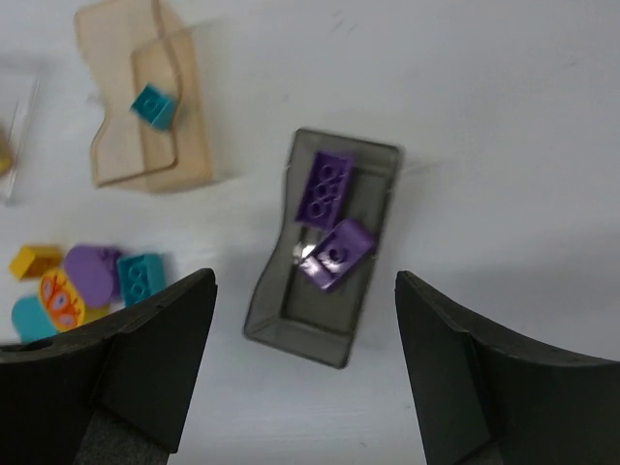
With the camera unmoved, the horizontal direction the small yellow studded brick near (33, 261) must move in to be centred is right.
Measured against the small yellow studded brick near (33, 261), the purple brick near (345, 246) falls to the right in the image.
